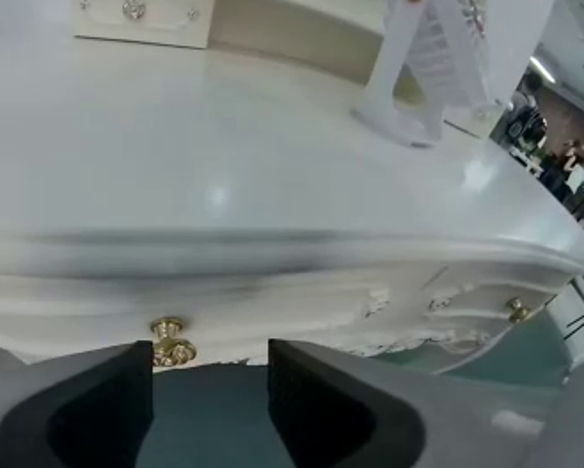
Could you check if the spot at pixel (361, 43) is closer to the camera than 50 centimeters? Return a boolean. True
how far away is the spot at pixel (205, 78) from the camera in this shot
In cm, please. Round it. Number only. 20
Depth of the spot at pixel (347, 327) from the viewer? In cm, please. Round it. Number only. 24
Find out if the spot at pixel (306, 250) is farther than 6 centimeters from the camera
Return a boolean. True
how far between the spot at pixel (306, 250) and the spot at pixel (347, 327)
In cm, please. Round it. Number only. 16
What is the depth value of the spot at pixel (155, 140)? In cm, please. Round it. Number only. 12
